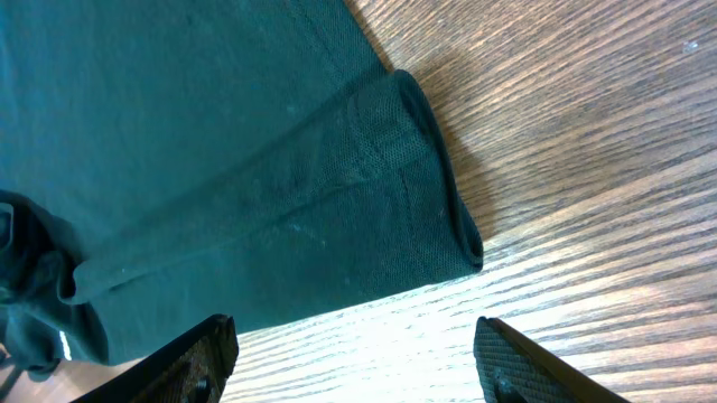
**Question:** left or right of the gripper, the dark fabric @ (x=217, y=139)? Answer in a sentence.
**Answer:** Measured against the claw, the dark fabric @ (x=217, y=139) lies left.

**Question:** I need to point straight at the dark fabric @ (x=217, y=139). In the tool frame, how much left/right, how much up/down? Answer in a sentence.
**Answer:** The alignment correction needed for the dark fabric @ (x=217, y=139) in the gripper frame is 0.068 m to the left and 0.025 m up.

